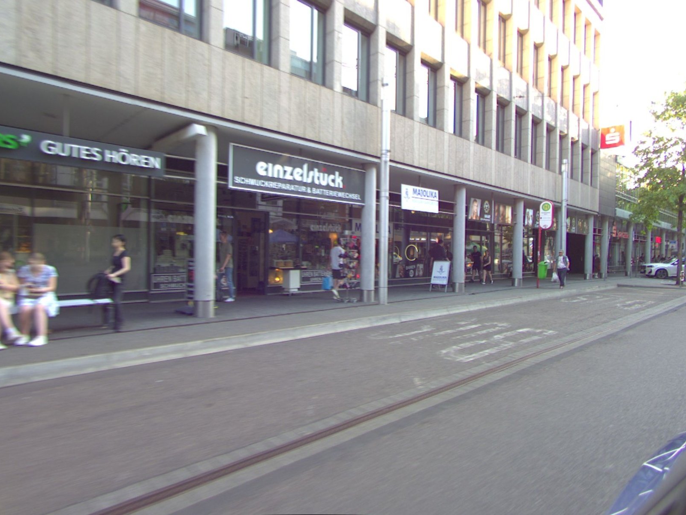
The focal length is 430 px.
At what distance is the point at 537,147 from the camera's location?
2059 centimetres

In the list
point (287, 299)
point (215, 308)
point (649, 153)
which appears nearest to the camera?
point (215, 308)

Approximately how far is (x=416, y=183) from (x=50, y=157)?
10.2 meters

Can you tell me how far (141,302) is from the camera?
10596 mm

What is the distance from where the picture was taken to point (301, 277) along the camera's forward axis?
13.8 meters

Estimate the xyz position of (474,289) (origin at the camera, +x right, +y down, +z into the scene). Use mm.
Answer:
(4850, 1162, 16188)

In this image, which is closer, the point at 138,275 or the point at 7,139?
the point at 7,139

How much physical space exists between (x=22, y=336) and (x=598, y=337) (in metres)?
9.92

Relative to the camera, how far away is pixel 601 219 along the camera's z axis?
32742 millimetres

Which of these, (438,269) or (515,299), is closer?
(515,299)

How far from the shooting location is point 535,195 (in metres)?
19.6

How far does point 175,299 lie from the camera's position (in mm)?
11312

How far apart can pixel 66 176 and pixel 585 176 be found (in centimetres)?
2597

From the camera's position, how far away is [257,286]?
50.5 feet

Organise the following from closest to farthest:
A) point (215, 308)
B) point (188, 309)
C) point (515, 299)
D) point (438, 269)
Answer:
point (188, 309) → point (215, 308) → point (515, 299) → point (438, 269)

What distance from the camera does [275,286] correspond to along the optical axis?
13735 mm

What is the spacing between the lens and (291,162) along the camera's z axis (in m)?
10.1

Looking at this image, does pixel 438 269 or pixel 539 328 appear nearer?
pixel 539 328

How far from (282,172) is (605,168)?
24338 mm

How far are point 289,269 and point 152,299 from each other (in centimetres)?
423

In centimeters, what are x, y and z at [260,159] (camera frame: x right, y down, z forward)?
(-188, -215, 956)

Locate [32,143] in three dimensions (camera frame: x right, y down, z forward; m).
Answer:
(-4.92, -1.73, 6.43)

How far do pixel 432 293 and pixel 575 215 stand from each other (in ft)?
47.0
